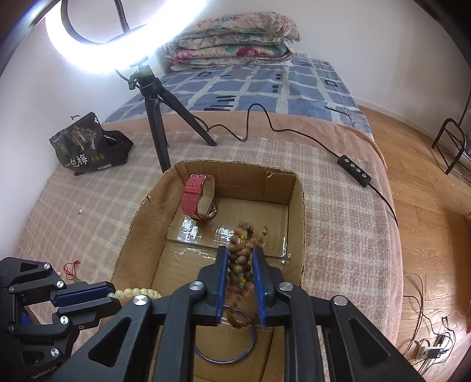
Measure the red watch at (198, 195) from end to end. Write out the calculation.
True size ≈ 5.5 cm
Edge pixels: (198, 174), (198, 220)
Size in the image = 220 - 174 = 46 px
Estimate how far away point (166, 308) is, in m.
0.066
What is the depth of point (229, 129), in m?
0.357
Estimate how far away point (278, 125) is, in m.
0.353
